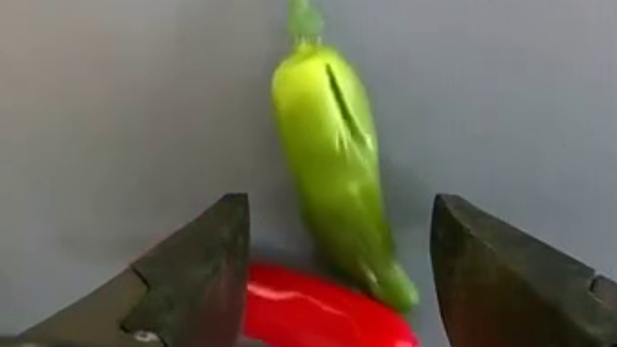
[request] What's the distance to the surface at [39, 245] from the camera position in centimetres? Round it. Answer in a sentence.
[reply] Looking through the camera, the surface at [39, 245] is about 13 centimetres away.
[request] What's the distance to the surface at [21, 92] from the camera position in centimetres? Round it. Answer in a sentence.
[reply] Looking through the camera, the surface at [21, 92] is about 12 centimetres away.
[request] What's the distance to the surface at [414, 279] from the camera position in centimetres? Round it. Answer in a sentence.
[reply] Looking through the camera, the surface at [414, 279] is about 9 centimetres away.
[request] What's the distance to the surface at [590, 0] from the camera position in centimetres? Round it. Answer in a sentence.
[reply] Looking through the camera, the surface at [590, 0] is about 10 centimetres away.
